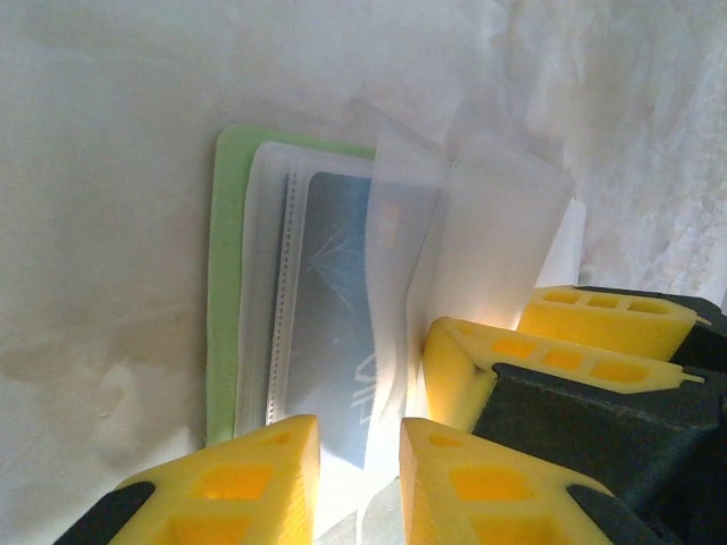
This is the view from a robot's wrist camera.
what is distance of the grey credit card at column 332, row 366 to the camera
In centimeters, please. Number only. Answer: 11.6
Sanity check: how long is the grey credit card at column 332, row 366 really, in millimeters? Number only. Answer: 71
